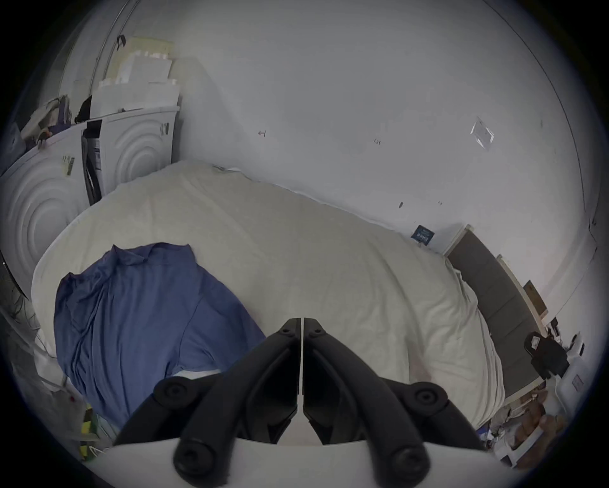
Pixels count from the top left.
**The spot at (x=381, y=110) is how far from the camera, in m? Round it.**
around 0.77m

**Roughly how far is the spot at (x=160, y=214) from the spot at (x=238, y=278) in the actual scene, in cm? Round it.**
around 38cm

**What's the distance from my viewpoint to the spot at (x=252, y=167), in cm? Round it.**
around 105cm

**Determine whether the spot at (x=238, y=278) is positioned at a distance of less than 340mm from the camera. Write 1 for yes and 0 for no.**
0

